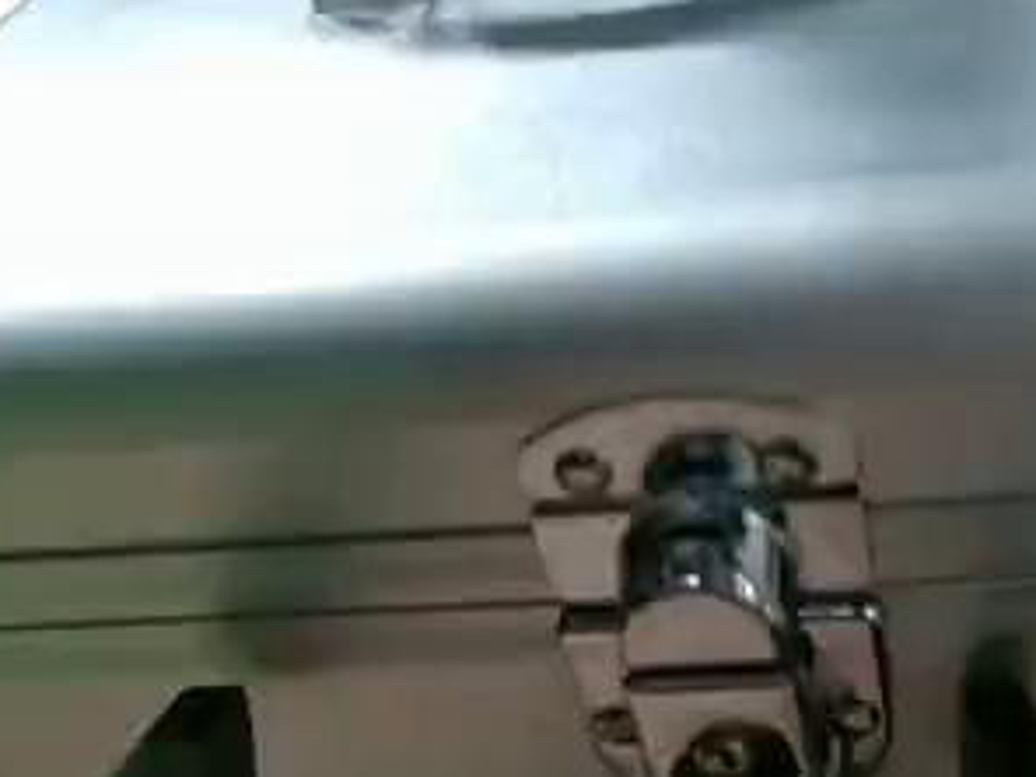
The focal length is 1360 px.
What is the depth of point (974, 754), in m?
0.132
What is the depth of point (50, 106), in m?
0.172
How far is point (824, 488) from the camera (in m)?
0.127
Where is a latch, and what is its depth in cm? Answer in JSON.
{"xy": [698, 526], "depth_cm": 12.5}
